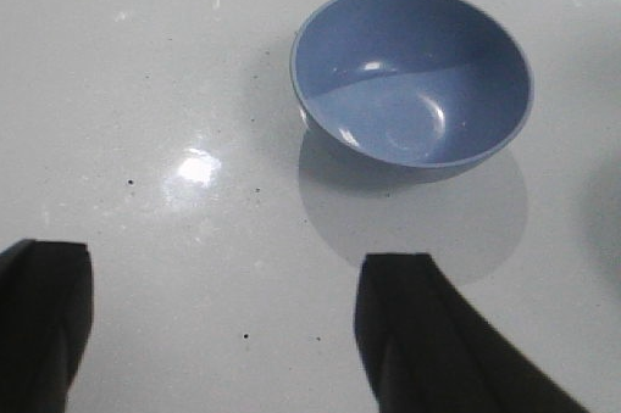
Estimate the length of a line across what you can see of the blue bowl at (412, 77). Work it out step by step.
True span: about 13.1 cm
Edge pixels: (291, 52), (529, 100)
Apparent span = sqrt((529 - 291)^2 + (100 - 52)^2) = 243 px
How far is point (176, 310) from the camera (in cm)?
32.2
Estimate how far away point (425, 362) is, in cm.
8.6
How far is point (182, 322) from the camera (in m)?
0.319
